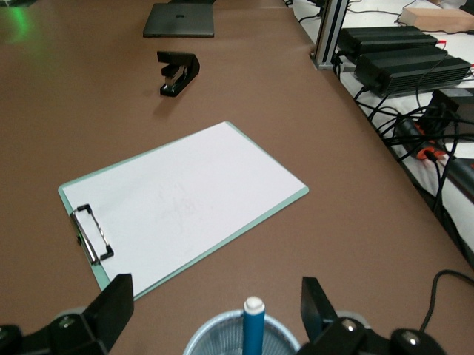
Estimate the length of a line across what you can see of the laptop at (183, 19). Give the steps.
Physical span ≈ 21.1 cm
Edge pixels: (147, 19), (212, 19)
Apparent span = 212 - 147 = 65 px
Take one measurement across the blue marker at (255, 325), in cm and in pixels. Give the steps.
Physical span ≈ 1.4 cm
Edge pixels: (243, 325), (263, 326)
Apparent span = sqrt((263 - 243)^2 + (326 - 325)^2) = 20 px
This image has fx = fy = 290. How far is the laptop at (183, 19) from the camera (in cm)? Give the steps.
Depth = focal length * physical span / apparent span = 290 * 21.1 / 65 = 94.1 cm
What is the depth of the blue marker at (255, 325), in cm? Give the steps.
Depth = focal length * physical span / apparent span = 290 * 1.4 / 20 = 20.3 cm
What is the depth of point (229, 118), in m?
0.565
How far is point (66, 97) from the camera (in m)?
0.592
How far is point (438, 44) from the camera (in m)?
0.905
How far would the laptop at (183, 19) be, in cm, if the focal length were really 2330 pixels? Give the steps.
Depth = focal length * physical span / apparent span = 2330 * 21.1 / 65 = 756.4 cm
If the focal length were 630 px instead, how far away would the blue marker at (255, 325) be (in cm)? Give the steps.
Depth = focal length * physical span / apparent span = 630 * 1.4 / 20 = 44.1 cm
